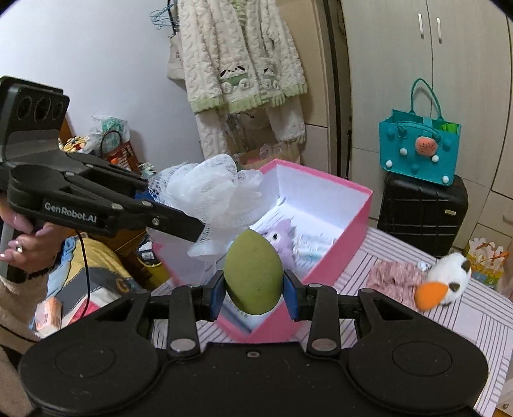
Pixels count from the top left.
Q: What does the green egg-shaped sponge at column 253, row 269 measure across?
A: 33 mm
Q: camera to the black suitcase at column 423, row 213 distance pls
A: 727 mm
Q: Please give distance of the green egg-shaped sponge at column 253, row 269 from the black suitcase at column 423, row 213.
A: 876 mm
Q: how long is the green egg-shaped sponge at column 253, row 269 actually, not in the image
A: 48 mm
